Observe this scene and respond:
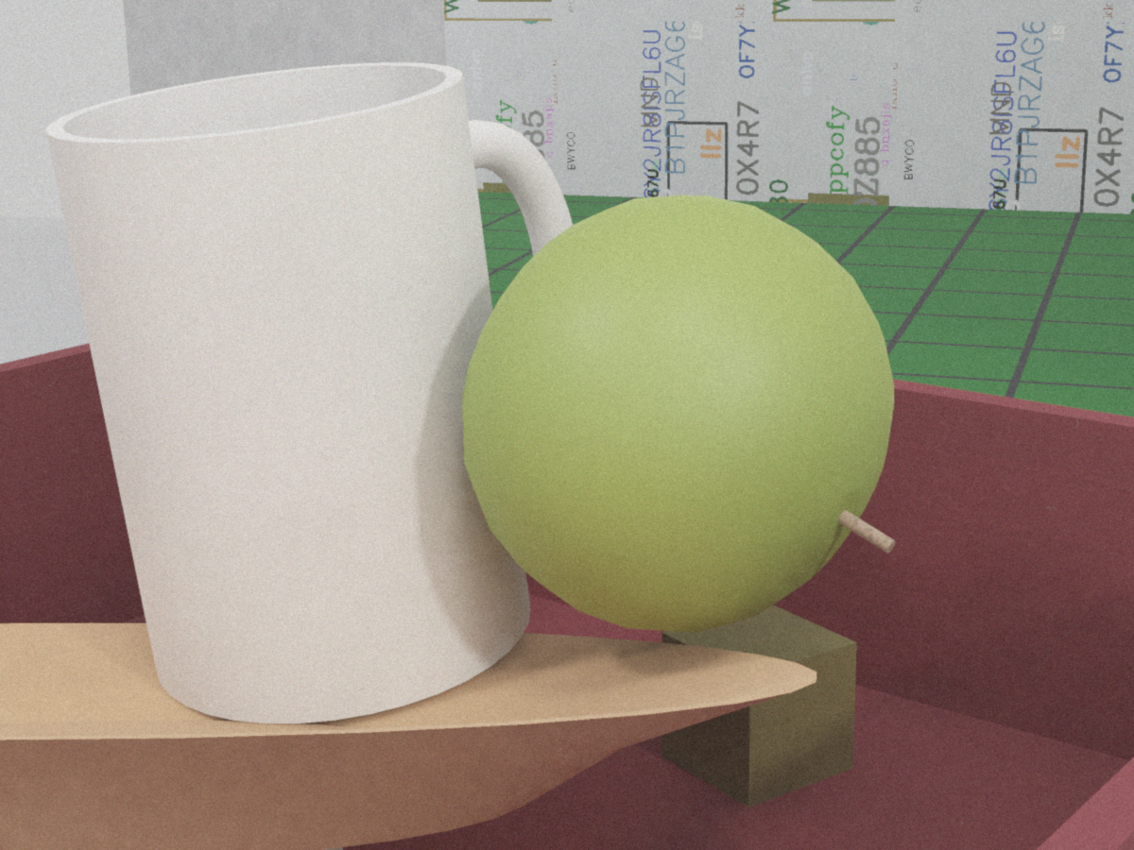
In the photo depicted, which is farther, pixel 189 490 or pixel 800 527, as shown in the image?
pixel 189 490

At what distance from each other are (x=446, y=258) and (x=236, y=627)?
0.078m

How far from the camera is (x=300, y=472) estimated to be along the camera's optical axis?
0.321 metres

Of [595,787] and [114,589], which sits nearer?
[595,787]

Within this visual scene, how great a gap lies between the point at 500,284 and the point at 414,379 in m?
0.562

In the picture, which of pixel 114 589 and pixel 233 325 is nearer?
pixel 233 325

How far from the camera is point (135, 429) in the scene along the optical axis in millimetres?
330

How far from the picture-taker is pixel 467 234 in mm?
334

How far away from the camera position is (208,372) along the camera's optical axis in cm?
31.6

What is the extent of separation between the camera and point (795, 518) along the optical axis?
301 mm

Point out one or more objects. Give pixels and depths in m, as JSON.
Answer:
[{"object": "mug", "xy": [299, 377], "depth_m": 0.316}]

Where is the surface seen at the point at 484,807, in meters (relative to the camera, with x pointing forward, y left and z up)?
(0.244, 0.011, -0.052)

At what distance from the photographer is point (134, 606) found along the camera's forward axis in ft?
1.523

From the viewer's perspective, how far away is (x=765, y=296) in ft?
0.974

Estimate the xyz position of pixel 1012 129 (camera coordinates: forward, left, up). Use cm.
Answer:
(105.9, -26.1, 17.3)

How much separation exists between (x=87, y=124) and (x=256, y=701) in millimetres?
115

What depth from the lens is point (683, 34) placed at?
1.106 meters

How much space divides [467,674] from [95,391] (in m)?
0.148
